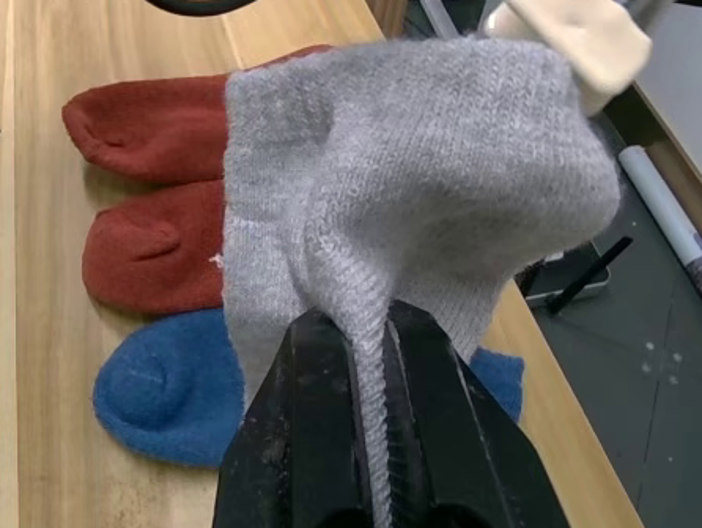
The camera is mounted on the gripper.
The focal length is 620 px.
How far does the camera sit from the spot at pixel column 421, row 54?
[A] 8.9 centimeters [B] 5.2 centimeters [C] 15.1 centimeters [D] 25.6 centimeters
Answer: [A]
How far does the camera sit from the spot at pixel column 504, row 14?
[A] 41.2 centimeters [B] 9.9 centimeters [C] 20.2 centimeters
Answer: [B]
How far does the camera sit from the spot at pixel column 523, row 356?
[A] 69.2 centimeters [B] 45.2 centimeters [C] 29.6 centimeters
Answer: [C]
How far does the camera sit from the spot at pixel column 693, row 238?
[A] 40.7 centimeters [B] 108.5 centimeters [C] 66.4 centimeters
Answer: [B]
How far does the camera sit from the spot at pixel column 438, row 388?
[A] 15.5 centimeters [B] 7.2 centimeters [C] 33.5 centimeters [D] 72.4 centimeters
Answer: [B]
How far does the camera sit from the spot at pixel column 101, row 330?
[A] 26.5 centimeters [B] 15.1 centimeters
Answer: [A]
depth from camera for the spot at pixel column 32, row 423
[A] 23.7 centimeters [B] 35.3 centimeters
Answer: [A]
